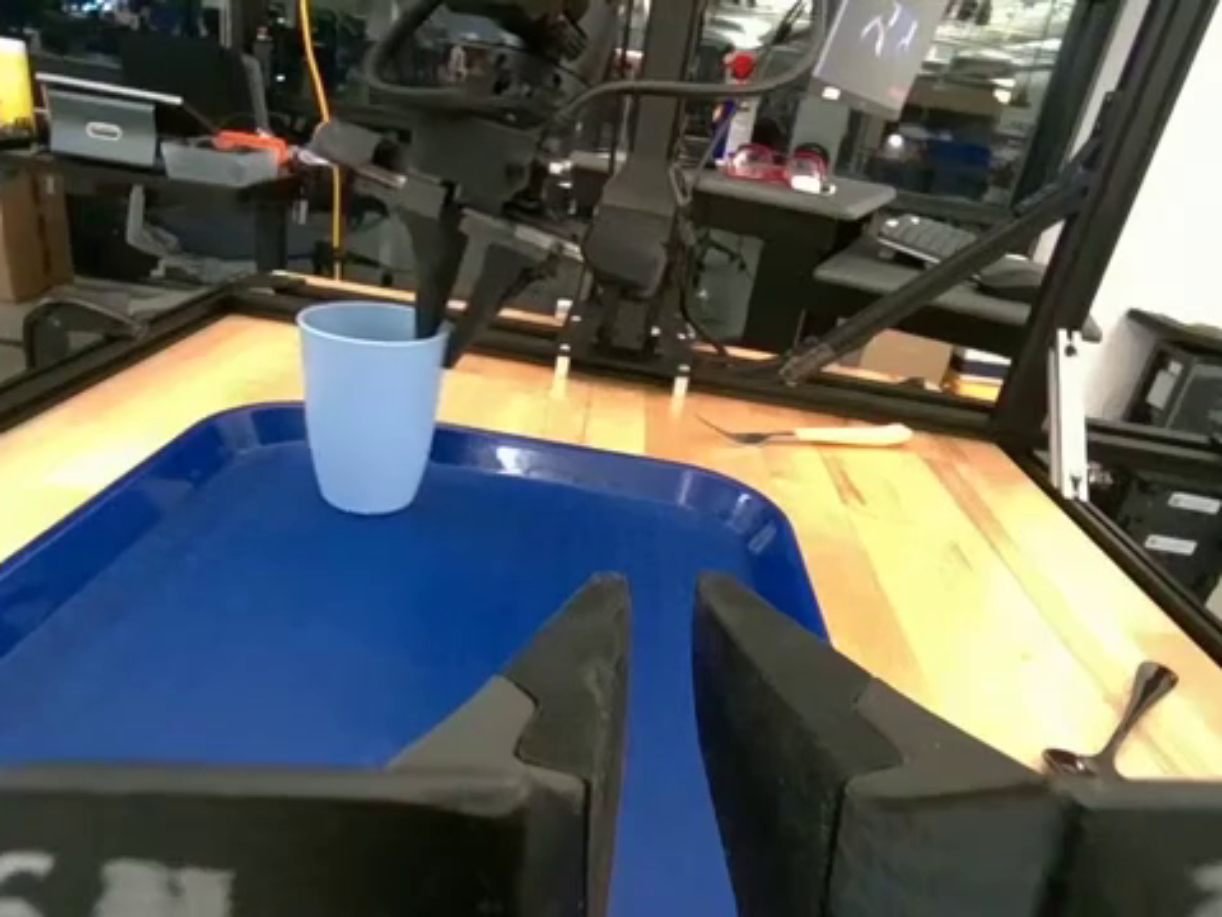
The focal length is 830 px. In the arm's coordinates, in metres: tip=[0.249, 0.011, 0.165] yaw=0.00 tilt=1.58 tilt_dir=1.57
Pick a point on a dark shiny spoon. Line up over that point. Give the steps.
Dark shiny spoon: pixel (1151, 678)
Spot straight below the gripper: below the picture
Offset right in the picture ≈ 0.323 m
Offset up in the picture ≈ 0.274 m
Picture right, in the arm's axes = (cos(yaw), sin(yaw)) = (cos(0.00), sin(0.00)) = (1.000, 0.000)
Picture up, in the arm's axes = (-sin(yaw), cos(yaw)) = (0.000, 1.000)
Move = offset right · picture right + offset up · picture up = 0.323 · (1.000, 0.000) + 0.274 · (0.000, 1.000) = (0.323, 0.274) m
New position = tip + move = (0.249, 0.011) + (0.323, 0.274) = (0.572, 0.285) m
Distance to move = √(0.323² + 0.274²) = 0.424 m
Lined up already (within 0.02 m)? 0.424 ≥ 0.02, so no
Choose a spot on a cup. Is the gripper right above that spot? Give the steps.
Cup: pixel (372, 368)
Spot straight below the gripper: below the picture
Offset right in the picture ≈ -0.108 m
Offset up in the picture ≈ 0.320 m
Picture right, in the arm's axes = (cos(yaw), sin(yaw)) = (cos(0.00), sin(0.00)) = (1.000, 0.000)
Picture up, in the arm's axes = (-sin(yaw), cos(yaw)) = (0.000, 1.000)
Move = offset right · picture right + offset up · picture up = -0.108 · (1.000, 0.000) + 0.320 · (0.000, 1.000) = (-0.108, 0.320) m
New position = tip + move = (0.249, 0.011) + (-0.108, 0.320) = (0.141, 0.331) m
Distance to move = √((-0.108)² + 0.320²) = 0.338 m
Lined up (within 0.02 m)? 0.338 ≥ 0.02, so no
